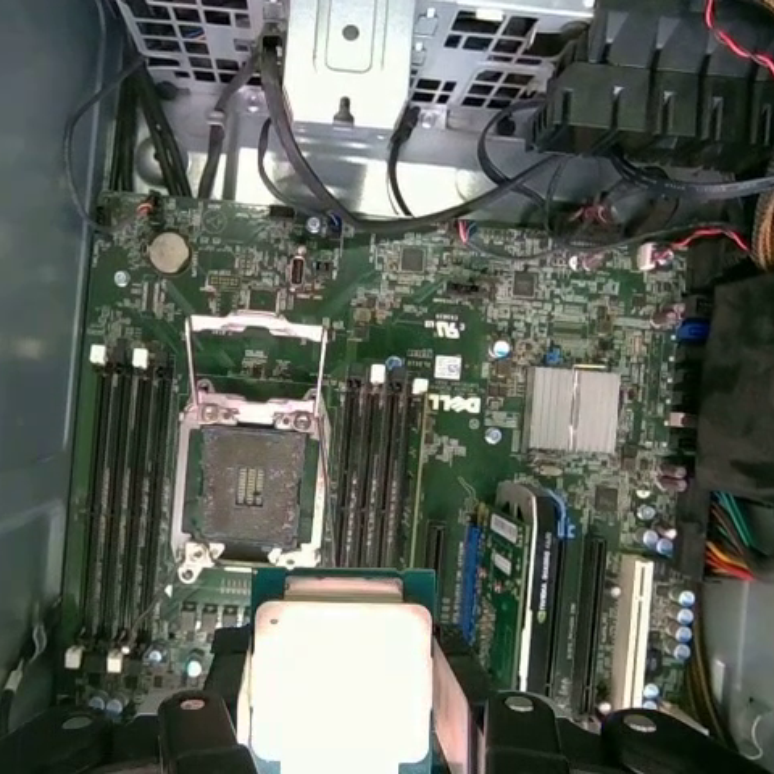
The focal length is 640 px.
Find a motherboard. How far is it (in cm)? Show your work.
Location: (310, 394)
Endpoints: (75, 451), (682, 487)
Size in the image = sqrt((682 - 75)^2 + (487 - 451)^2) = 608 px
Actual size ≈ 30.6 cm
Distance from the camera = focal length * actual size / size in the image = 640 * 30.6 / 608 = 32.2 cm
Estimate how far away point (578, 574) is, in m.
0.33
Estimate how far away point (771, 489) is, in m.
0.26
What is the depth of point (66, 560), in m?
0.32
